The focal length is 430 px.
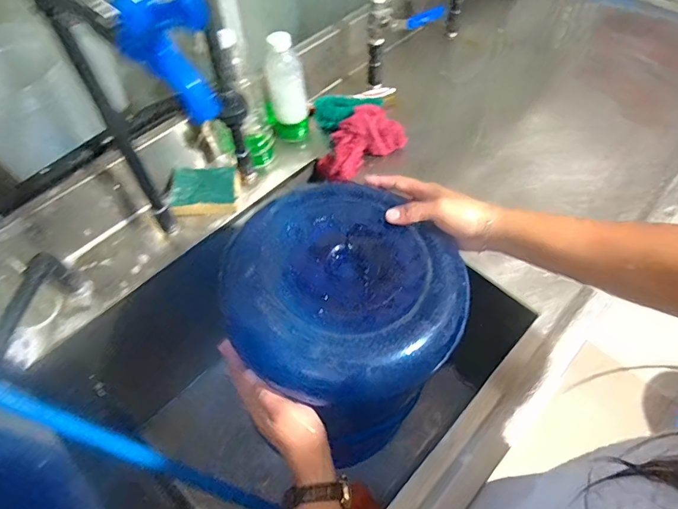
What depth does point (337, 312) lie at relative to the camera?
404mm

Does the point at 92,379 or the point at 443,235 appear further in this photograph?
the point at 92,379

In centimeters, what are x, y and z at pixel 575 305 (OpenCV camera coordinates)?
(29.9, 6.5, 54.9)

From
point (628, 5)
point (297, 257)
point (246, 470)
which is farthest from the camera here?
point (628, 5)

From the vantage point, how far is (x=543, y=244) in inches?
16.42

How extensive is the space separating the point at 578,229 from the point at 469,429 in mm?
323

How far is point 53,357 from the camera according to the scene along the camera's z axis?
588mm

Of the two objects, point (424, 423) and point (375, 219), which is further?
point (424, 423)

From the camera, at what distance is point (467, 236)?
1.482ft

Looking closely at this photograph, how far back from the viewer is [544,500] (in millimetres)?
309

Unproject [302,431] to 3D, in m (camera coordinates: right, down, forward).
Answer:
(-0.033, 0.160, 0.394)

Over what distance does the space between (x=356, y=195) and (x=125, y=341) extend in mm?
433

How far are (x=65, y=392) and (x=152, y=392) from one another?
0.583ft

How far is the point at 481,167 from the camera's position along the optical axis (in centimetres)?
73.5

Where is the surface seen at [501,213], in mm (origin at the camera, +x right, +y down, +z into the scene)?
(162, -41, 433)

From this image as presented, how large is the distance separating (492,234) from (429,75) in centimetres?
71.2

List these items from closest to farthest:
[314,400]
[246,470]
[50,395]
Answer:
1. [314,400]
2. [50,395]
3. [246,470]

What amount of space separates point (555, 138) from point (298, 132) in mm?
446

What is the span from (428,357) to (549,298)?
25.8 centimetres

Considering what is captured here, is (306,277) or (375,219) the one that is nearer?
(306,277)

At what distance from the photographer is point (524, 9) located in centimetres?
104.4

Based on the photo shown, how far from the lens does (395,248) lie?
1.477 feet

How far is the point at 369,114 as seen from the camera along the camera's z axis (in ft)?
2.360
